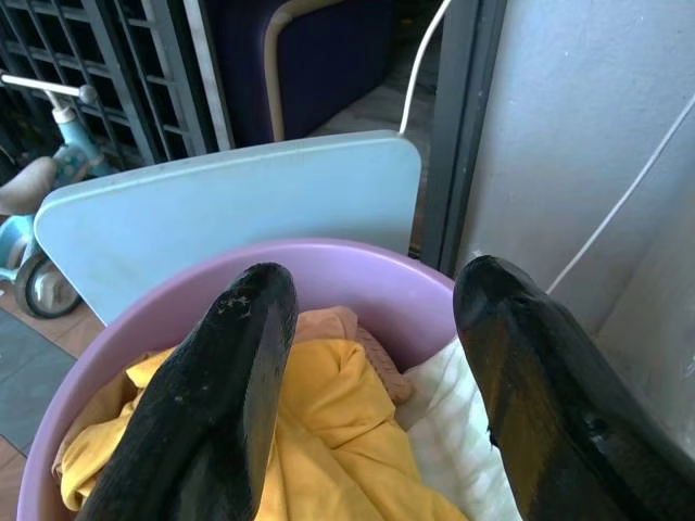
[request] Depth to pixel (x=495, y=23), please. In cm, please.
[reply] 63
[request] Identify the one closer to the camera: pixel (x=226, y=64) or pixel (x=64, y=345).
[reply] pixel (x=64, y=345)
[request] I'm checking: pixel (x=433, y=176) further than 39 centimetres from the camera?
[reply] Yep
